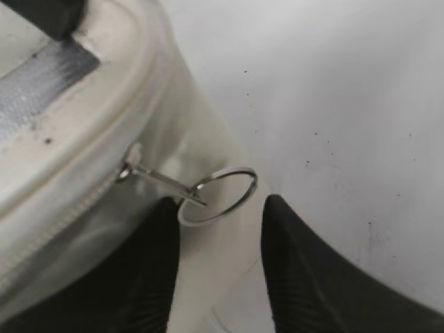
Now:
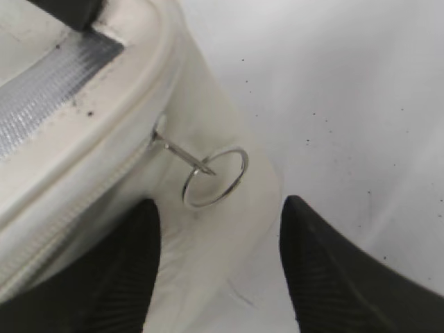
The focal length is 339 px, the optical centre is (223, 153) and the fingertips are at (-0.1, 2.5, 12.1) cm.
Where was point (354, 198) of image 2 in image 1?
[354, 228]
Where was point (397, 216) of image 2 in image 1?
[400, 251]
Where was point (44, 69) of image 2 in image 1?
[15, 82]
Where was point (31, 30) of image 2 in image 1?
[12, 35]
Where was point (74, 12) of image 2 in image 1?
[50, 19]
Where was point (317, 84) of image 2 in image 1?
[321, 101]
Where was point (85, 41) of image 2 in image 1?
[62, 53]
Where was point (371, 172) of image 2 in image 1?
[374, 200]
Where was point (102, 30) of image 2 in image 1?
[81, 41]
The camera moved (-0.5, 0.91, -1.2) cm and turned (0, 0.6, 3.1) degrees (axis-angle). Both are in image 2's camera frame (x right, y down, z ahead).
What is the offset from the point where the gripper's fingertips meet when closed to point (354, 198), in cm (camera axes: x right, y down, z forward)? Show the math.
In image 1: (354, 228)
Lens distortion: small
Without the rotation = (354, 228) rotated by (0, -0.6, -3.1) degrees = (354, 221)
Disparity in y = 221 - 198 = 23 px
Pixels from centre = 221 - 153 = 68 px
Depth = (focal length * move down - pixels from centre * move ahead) / disparity = (339 * 0.91 - 68 * (-1.2)) / 23 = (308.49 - (-81.6)) / 23 = 390.09 / 23 = 17.0 cm
Right of the camera = (x - centre x) * depth / focal length = (354 - 223) * 17.0 / 339 = 6.6 cm
Down from the camera = (y - centre y) * depth / focal length = (198 - 153) * 17.0 / 339 = 2.3 cm
Offset = (right, down, depth) - fingertips = (6.6, 2.3, 17.0) - (-0.1, 2.5, 12.1) = (6.7, -0.2, 4.9) cm
Is that point where the fingertips would close? no
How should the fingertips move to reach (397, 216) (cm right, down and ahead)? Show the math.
In image 1: (400, 251)
Lens distortion: small
Without the rotation = (400, 251) rotated by (0, -0.6, -3.1) degrees = (401, 241)
Disparity in y = 241 - 216 = 25 px
Pixels from centre = 241 - 153 = 88 px
Depth = (focal length * move down - pixels from centre * move ahead) / disparity = (339 * 0.91 - 88 * (-1.2)) / 25 = (308.49 - (-105.6)) / 25 = 414.09 / 25 = 16.6 cm
Right of the camera = (x - centre x) * depth / focal length = (397 - 223) * 16.6 / 339 = 8.5 cm
Down from the camera = (y - centre y) * depth / focal length = (216 - 153) * 16.6 / 339 = 3.1 cm
Offset = (right, down, depth) - fingertips = (8.5, 3.1, 16.6) - (-0.1, 2.5, 12.1) = (8.6, 0.6, 4.5) cm
Is that point where the fingertips would close? no
